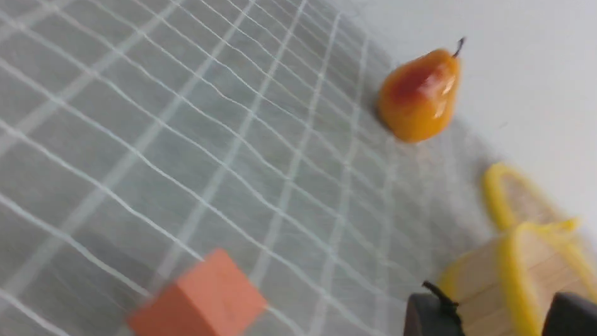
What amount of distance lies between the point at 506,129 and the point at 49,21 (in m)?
0.616

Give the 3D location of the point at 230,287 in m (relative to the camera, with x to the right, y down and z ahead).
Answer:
(-0.029, 0.050, 0.238)

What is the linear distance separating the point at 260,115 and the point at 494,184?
0.378m

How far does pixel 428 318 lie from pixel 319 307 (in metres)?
0.243

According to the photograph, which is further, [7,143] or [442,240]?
[442,240]

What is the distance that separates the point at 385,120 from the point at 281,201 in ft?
0.800

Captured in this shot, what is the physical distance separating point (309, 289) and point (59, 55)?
197mm

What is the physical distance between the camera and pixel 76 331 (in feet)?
0.692

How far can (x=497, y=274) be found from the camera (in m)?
0.426

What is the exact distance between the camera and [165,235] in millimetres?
280

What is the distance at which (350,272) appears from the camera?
391 millimetres

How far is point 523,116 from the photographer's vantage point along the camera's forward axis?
768 mm

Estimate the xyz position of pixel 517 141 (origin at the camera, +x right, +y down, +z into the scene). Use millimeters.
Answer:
(295, -36, 785)

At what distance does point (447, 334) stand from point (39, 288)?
0.554 ft

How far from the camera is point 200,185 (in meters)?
0.330

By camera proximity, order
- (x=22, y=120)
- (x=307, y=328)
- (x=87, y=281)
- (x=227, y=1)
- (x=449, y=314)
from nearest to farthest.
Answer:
1. (x=449, y=314)
2. (x=87, y=281)
3. (x=22, y=120)
4. (x=307, y=328)
5. (x=227, y=1)

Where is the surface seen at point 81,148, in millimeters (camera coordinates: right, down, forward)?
(-107, -10, 279)

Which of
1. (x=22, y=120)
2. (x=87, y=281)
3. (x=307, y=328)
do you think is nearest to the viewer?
(x=87, y=281)

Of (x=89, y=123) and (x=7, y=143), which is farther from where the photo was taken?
(x=89, y=123)

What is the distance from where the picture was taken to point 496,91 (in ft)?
2.478

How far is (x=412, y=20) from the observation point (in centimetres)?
71.9

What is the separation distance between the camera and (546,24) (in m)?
0.708
